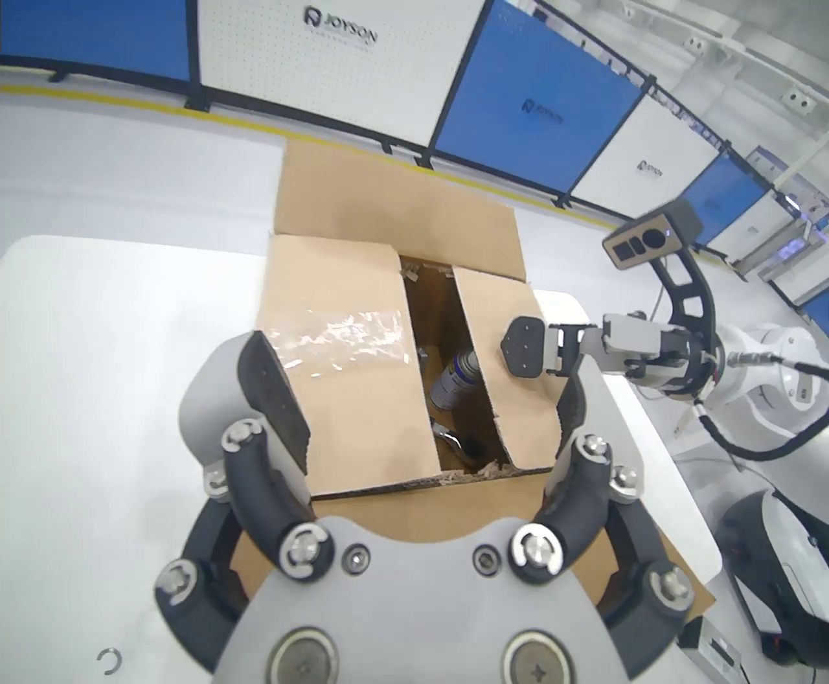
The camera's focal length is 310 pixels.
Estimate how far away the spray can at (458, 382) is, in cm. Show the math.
True span ≈ 3.8 cm
Edges: (445, 368), (466, 391)
Apparent span = √((466 - 445)² + (391 - 368)²) = 31 px
Distance from the camera = focal length · true span / apparent span = 310 · 3.8 / 31 = 38.0 cm
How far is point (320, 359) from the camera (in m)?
0.23
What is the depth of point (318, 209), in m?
0.31
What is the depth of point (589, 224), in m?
3.05
